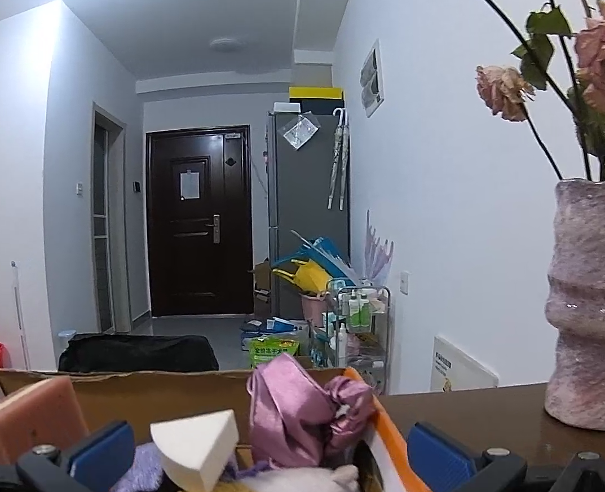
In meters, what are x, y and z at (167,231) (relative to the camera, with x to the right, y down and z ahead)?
(-1.496, -0.190, 4.530)

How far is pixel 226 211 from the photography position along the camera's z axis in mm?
4574

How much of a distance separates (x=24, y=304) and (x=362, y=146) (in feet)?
7.701

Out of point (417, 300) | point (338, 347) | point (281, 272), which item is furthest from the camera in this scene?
point (281, 272)

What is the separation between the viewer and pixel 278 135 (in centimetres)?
287.0

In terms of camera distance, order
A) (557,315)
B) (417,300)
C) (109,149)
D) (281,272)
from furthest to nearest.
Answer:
1. (109,149)
2. (281,272)
3. (417,300)
4. (557,315)

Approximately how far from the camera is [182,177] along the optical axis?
4.522 metres

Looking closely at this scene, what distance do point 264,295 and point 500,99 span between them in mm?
3790

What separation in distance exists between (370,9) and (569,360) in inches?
87.36

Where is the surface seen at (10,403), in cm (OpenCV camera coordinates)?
(-14.4, 7.1, 15.9)

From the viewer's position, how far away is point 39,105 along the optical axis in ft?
7.413

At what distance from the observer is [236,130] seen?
4543mm

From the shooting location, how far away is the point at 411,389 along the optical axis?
1.543 metres

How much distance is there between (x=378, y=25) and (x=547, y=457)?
6.940ft

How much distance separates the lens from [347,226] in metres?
2.917

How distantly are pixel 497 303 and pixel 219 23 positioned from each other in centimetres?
320.3

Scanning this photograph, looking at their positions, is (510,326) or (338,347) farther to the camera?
(338,347)

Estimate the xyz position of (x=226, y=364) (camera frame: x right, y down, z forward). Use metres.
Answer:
(-0.551, 0.859, 2.944)

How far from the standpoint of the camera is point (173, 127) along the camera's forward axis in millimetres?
4456

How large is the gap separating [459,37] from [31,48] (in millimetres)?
2676

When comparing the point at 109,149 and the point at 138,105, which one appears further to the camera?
the point at 138,105

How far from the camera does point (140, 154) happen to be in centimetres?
438.3

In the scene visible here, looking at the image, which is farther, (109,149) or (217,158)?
(217,158)
